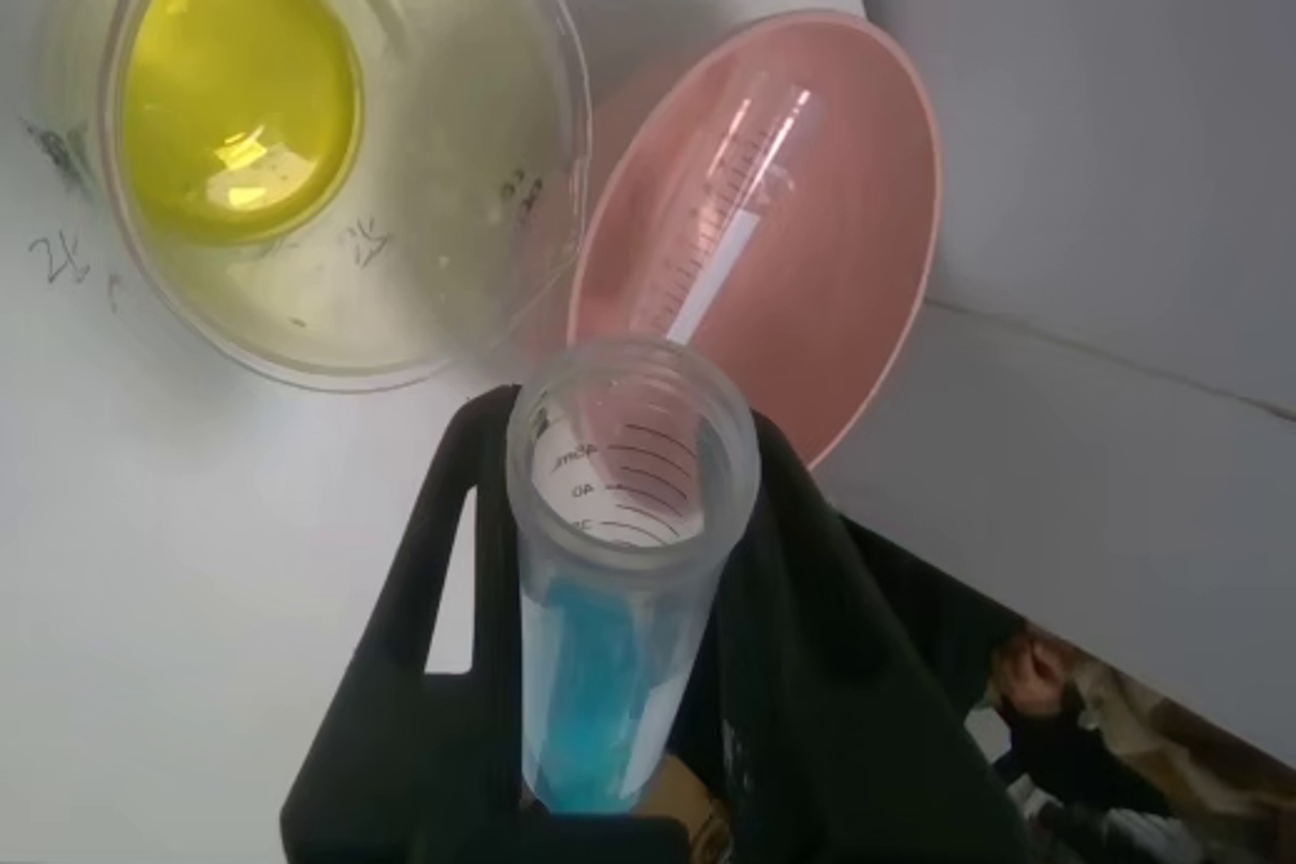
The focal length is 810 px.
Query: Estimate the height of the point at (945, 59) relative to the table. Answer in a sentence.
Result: It's 2.2 cm up.
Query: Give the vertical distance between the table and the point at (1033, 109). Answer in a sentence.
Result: It's 5.4 cm up.
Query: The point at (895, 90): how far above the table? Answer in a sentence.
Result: Its height is 6.2 cm.
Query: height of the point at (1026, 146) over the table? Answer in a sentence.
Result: Its height is 5.0 cm.
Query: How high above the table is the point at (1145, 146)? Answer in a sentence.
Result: It's 9.2 cm up.
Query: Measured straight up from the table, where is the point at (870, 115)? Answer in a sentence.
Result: It's 5.3 cm up.
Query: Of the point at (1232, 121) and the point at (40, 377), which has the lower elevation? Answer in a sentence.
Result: The point at (40, 377) is lower.
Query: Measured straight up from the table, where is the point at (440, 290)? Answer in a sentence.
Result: It's 0.0 cm up.
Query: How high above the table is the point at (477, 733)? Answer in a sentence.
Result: It's 18.1 cm up.
